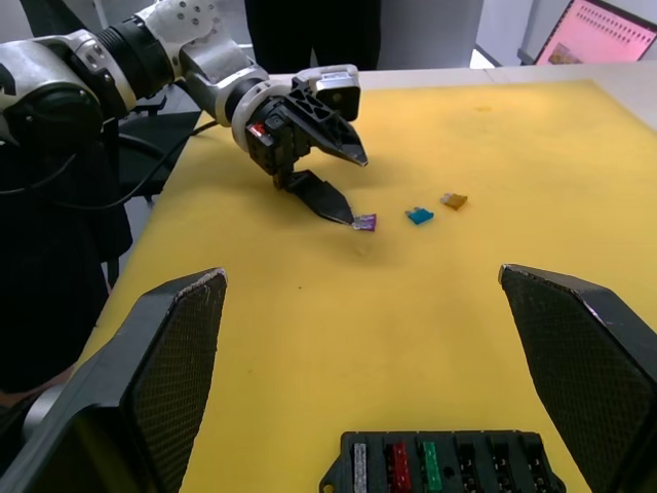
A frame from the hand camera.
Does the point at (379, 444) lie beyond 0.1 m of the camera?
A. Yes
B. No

A. Yes

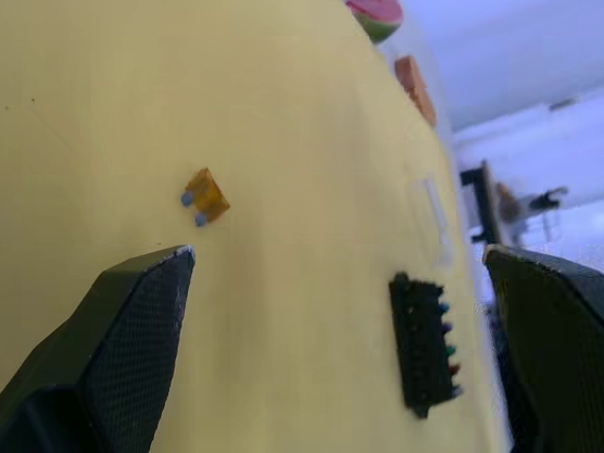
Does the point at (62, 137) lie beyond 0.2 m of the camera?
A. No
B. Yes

A. No

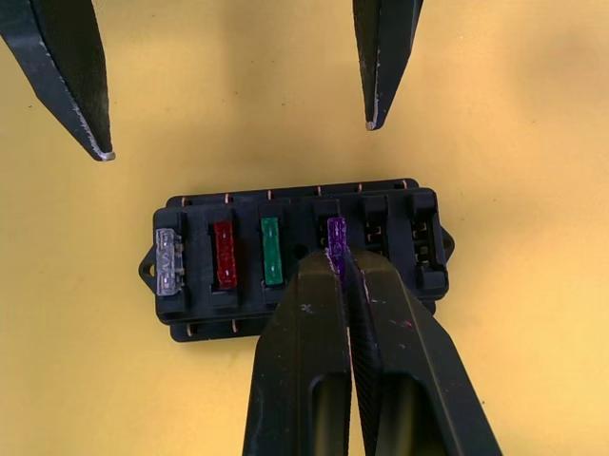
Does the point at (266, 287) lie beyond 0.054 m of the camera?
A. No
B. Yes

B. Yes

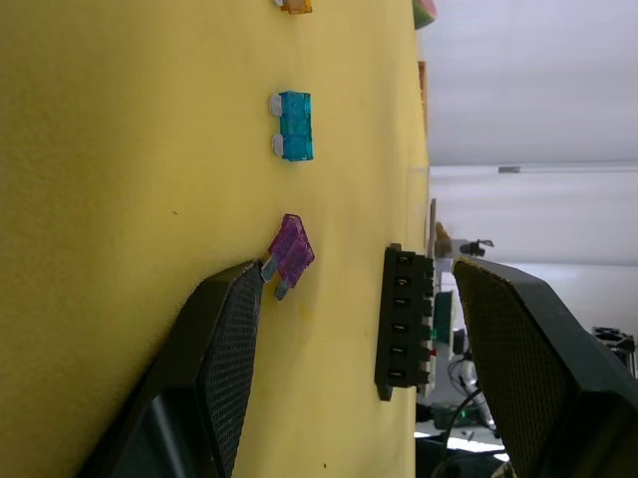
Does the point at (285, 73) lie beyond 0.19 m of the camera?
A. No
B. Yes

A. No

